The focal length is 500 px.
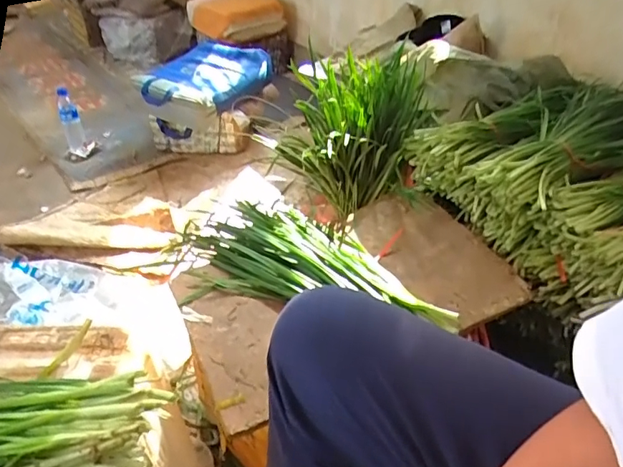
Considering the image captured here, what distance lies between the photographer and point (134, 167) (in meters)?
1.656

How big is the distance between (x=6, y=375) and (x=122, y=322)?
1.838ft

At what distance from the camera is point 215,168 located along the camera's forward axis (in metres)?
1.639

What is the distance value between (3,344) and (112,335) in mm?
130

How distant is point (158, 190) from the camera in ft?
5.032

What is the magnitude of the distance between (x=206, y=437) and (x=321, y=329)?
1.825ft

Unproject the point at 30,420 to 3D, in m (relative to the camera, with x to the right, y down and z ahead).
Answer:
(-0.246, 0.163, 0.434)

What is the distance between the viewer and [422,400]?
1.352 ft

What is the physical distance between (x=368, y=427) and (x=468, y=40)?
1.268 meters

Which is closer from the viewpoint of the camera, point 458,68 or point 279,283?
point 279,283

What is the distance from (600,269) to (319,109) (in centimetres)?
53.8

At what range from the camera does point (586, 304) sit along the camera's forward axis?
30.87 inches

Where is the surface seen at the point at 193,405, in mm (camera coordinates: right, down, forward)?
(-226, 330, 952)

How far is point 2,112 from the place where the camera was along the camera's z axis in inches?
64.41

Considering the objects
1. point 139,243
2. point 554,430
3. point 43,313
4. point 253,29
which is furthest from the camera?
point 253,29

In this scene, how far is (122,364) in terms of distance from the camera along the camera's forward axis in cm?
59.7

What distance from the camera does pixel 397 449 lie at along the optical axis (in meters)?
0.401

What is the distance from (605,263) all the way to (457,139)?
0.315 metres

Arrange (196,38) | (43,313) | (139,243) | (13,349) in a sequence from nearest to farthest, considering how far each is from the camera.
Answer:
(13,349)
(43,313)
(139,243)
(196,38)

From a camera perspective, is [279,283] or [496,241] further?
[496,241]

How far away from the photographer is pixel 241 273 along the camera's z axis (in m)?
0.765

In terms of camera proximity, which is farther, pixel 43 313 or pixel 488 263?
pixel 43 313

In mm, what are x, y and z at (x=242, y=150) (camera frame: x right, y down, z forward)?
(-241, -289, 1735)
